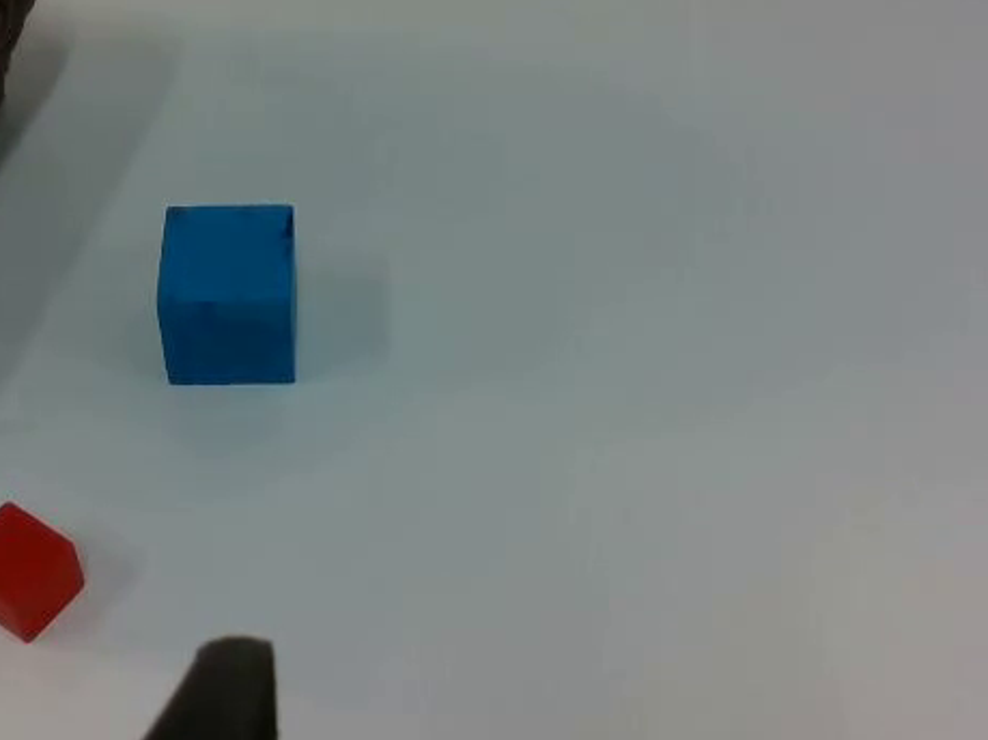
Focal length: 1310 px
Ignore everything else; how wide is the blue cube? Answer: about 4.9 centimeters
Find the distance between the red block at column 13, row 571 and the blue cube at column 227, row 295. Answer: about 12.1 centimeters
